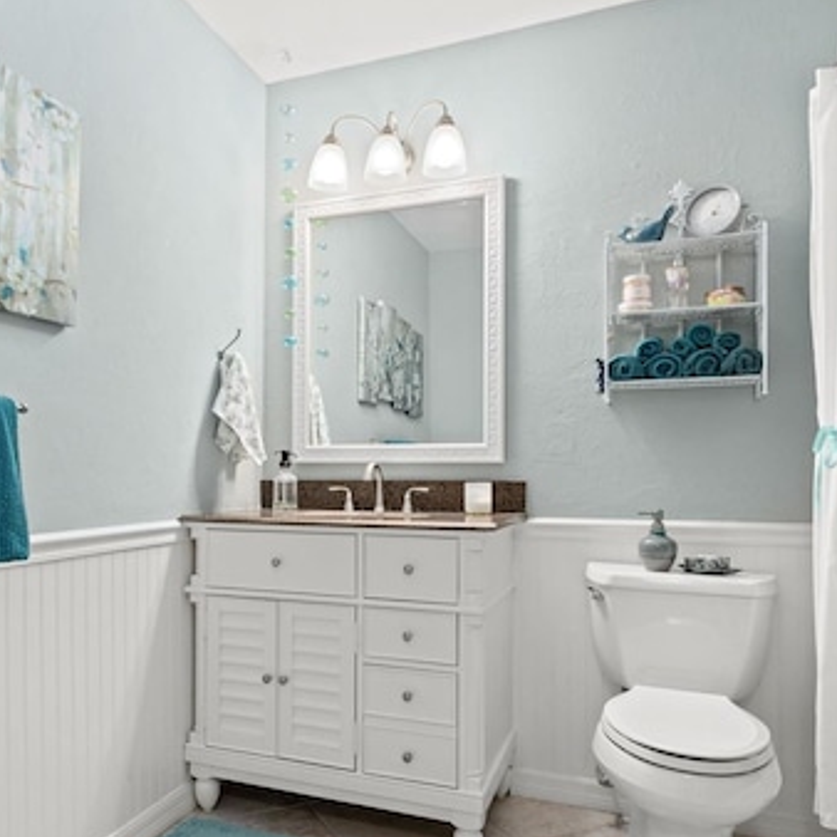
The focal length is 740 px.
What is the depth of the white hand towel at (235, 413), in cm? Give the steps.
Opposite edges: (225, 350), (243, 462)
Physical size ≈ 39.0 cm
Apparent size = sqrt((243 - 225)^2 + (462 - 350)^2) = 113 px
Distance = focal length * physical size / apparent size = 740 * 39.0 / 113 = 255.4 cm
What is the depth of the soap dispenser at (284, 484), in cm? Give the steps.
Opposite edges: (284, 449), (284, 512)
Physical size ≈ 22.8 cm
Apparent size = 512 - 449 = 63 px
Distance = focal length * physical size / apparent size = 740 * 22.8 / 63 = 267.8 cm
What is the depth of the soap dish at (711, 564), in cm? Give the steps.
Opposite edges: (679, 567), (736, 569)
Physical size ≈ 16.5 cm
Apparent size = sqrt((736 - 679)^2 + (569 - 567)^2) = 57 px
Distance = focal length * physical size / apparent size = 740 * 16.5 / 57 = 214.2 cm
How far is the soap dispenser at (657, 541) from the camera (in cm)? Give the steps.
Opposite edges: (658, 510), (657, 573)
Physical size ≈ 18.2 cm
Apparent size = sqrt((658 - 657)^2 + (573 - 510)^2) = 63 px
Distance = focal length * physical size / apparent size = 740 * 18.2 / 63 = 213.8 cm
